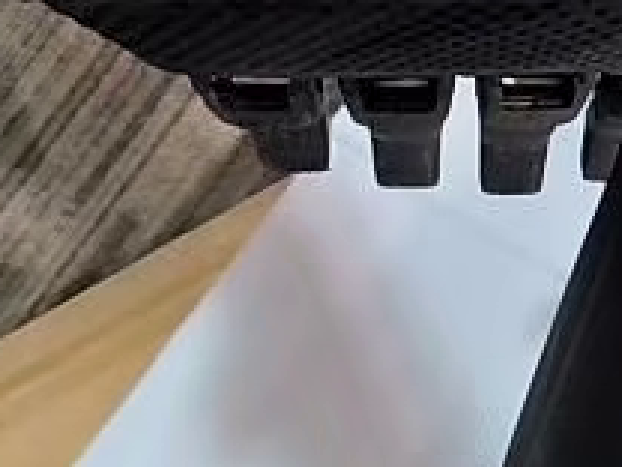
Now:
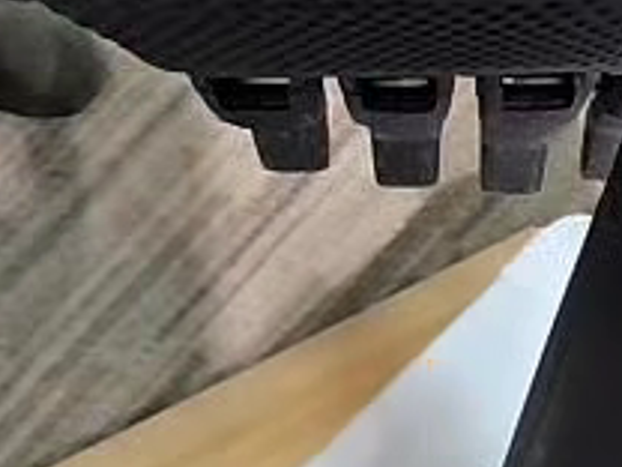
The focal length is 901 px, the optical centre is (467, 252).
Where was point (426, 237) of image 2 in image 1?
hidden
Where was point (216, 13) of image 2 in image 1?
on the gripper
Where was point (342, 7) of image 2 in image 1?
on the gripper
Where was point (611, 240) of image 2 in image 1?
on the gripper
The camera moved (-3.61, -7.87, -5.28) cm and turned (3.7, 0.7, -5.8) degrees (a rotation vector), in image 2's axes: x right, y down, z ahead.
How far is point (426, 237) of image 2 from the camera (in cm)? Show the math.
Same point in image 1: hidden, so can't triangulate
Depth by eye: about 68.8 cm
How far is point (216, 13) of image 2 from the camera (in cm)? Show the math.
Same point in image 1: it moves with the camera, so can't triangulate
Depth by eye: about 8.1 cm
